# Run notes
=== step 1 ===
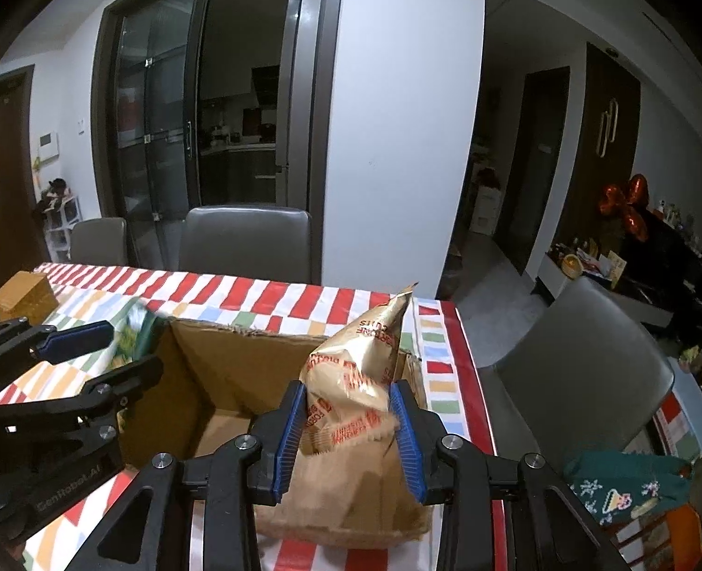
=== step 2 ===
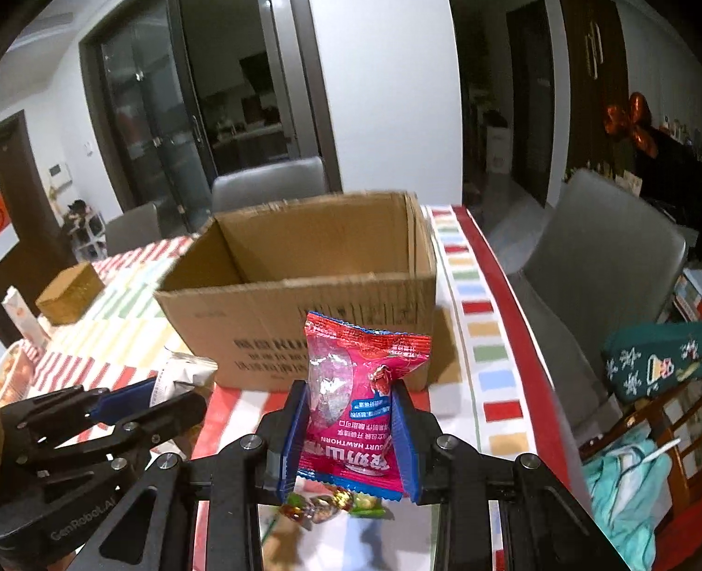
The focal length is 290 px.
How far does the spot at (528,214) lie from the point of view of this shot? 7.0 feet
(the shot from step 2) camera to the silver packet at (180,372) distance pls 0.4 feet
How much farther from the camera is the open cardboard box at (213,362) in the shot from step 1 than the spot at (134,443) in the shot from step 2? 0.6 feet
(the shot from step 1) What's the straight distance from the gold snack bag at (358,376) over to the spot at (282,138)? 5.0 feet
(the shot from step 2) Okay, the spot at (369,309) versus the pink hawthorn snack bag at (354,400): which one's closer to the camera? the pink hawthorn snack bag at (354,400)
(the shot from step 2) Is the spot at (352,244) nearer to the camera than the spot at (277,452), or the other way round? the spot at (277,452)
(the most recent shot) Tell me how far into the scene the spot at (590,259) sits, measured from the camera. 1.5 feet
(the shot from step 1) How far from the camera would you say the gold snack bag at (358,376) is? 0.3 feet
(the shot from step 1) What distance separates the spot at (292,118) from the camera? 4.1 feet
